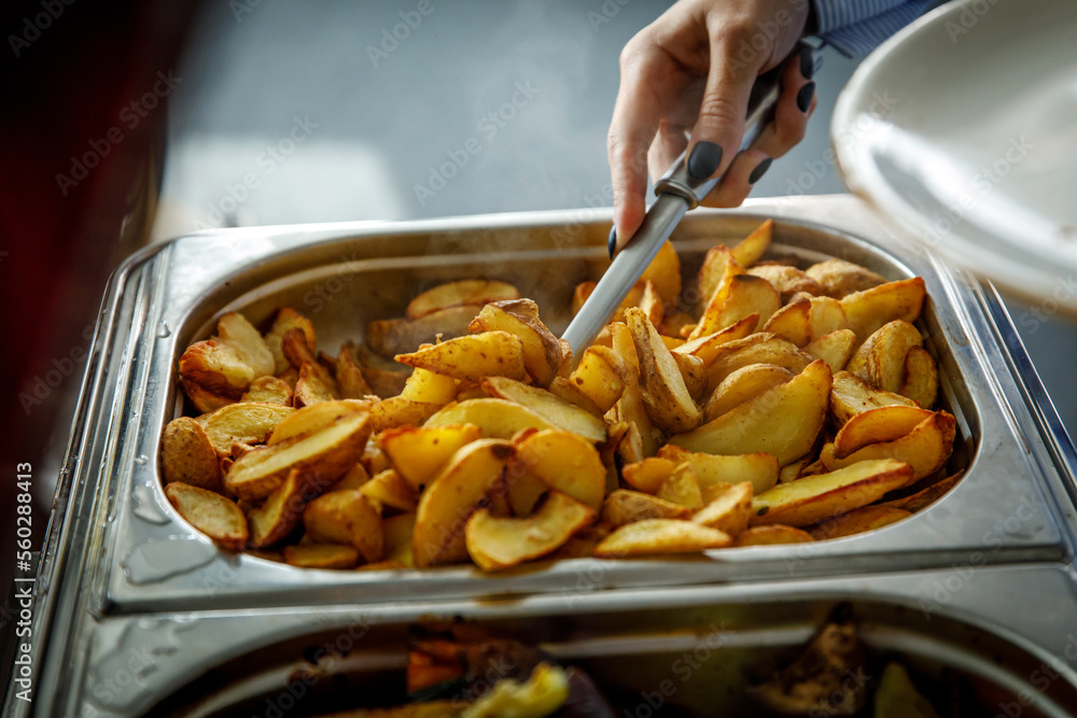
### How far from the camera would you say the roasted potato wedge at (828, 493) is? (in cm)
Roughly 42.0 centimetres.

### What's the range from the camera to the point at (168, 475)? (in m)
Roughly 0.442 metres.

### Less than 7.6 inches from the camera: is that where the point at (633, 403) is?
No.

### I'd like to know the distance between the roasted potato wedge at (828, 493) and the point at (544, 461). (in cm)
Roughly 11.4 centimetres.

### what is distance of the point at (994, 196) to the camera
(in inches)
Roughly 15.2 inches.

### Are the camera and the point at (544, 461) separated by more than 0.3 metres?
Yes.

